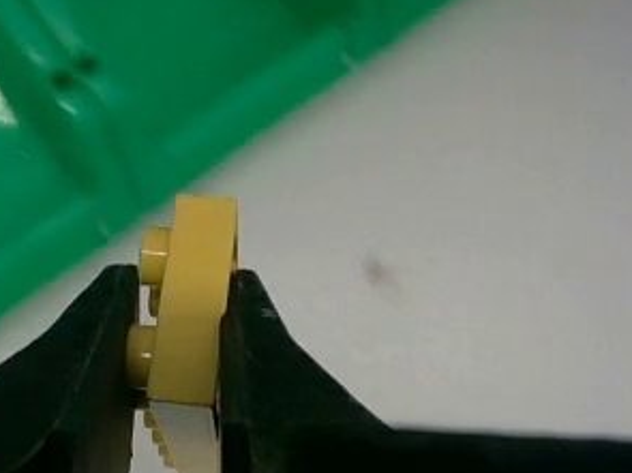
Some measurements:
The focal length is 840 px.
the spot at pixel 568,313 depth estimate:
0.416 meters
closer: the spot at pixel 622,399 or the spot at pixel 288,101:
the spot at pixel 288,101
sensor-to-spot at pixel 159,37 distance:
0.346 meters
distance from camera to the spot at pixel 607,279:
0.424 meters
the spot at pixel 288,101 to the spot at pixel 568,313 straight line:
0.179 meters
